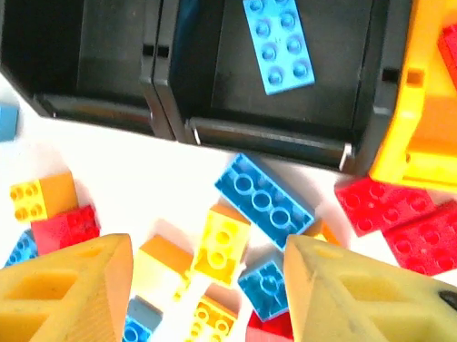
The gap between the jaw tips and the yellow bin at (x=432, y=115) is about 19cm.
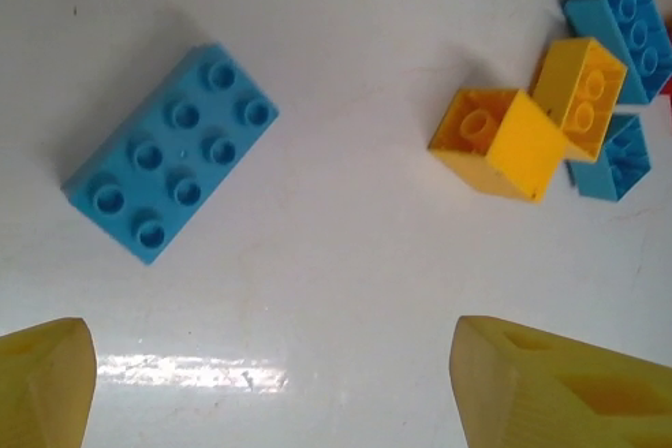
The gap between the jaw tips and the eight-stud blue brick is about 8cm.
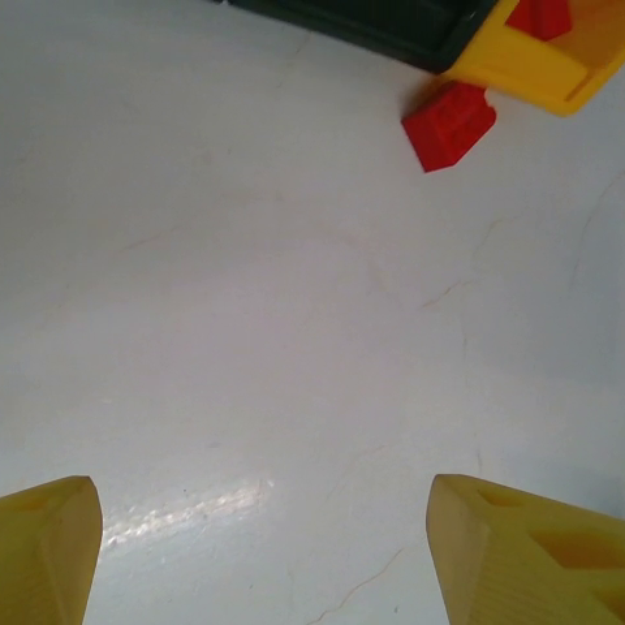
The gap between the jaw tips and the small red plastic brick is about 24cm.
